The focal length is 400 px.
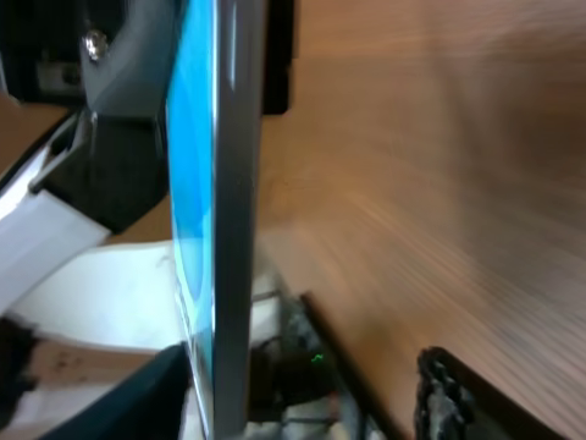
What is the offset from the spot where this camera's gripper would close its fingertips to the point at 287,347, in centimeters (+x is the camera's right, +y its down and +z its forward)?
(-1.1, 15.5, 49.3)

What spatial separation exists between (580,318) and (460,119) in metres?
0.134

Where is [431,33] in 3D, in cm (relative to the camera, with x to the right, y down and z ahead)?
(9.5, -12.7, 26.6)

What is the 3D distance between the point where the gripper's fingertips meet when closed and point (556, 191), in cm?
16.9

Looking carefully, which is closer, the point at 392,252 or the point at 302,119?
the point at 392,252

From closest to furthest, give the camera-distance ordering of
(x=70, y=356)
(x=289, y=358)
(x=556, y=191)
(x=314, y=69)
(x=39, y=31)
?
(x=39, y=31) < (x=556, y=191) < (x=70, y=356) < (x=314, y=69) < (x=289, y=358)

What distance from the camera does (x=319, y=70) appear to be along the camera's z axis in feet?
1.533

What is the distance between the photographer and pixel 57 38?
0.457 ft

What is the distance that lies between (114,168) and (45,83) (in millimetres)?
90

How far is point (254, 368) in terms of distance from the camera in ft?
1.624

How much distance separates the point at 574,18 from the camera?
172mm

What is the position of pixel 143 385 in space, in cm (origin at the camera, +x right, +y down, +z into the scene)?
(-2.7, 3.0, 7.2)

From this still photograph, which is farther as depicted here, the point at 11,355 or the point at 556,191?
the point at 11,355

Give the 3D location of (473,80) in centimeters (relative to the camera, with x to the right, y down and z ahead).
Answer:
(11.0, -8.5, 23.5)

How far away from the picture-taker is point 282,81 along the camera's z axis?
15.9cm

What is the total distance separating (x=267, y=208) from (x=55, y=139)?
0.604m

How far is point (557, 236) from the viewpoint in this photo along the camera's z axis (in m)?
0.195

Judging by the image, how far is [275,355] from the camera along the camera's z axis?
0.525m

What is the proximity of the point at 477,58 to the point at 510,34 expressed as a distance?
0.025m

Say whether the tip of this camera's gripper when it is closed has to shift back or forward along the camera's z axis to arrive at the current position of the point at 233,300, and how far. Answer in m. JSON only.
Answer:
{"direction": "back", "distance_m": 0.029}

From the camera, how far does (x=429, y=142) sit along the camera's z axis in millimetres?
285

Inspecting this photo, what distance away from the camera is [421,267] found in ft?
1.040

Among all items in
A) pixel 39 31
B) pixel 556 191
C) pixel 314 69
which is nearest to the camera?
pixel 39 31

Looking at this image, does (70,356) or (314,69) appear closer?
(70,356)

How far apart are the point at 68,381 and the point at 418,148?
36.8cm

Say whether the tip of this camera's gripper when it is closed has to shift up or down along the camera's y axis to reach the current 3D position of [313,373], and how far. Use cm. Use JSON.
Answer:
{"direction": "down", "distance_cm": 15.9}

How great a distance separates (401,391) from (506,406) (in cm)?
34.9
